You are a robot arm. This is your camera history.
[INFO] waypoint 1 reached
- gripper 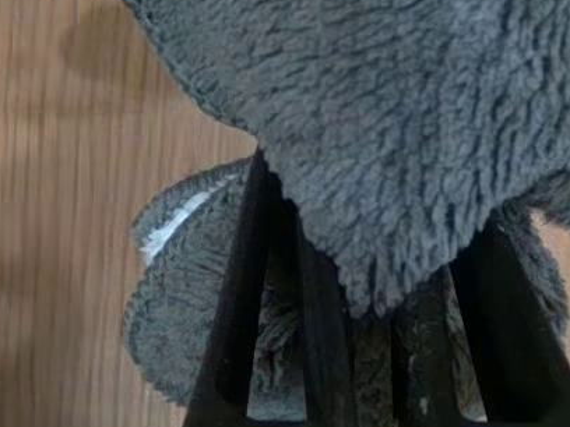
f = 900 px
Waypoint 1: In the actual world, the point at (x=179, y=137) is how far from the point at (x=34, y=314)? ~5.2 inches.
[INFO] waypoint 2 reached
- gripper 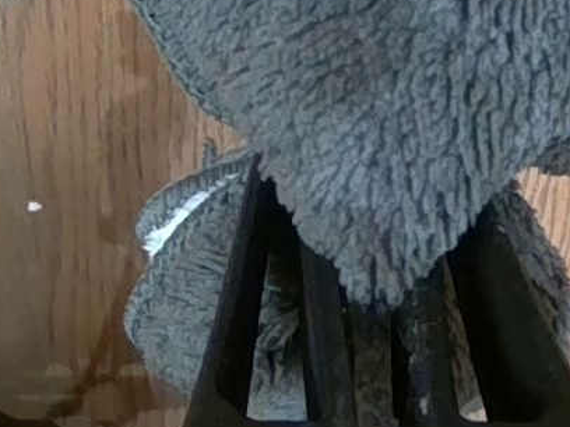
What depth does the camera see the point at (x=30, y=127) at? ~19.9 inches.
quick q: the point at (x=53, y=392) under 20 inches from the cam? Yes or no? No.
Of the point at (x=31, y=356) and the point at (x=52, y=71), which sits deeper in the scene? The point at (x=31, y=356).
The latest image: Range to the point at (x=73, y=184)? ~20.6 inches.
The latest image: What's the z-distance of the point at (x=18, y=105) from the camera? ~19.6 inches.
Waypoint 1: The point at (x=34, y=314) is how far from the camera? ~19.8 inches.
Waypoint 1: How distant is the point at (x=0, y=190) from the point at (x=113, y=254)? ~2.7 inches.
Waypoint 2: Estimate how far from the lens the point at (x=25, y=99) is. ~19.5 inches.
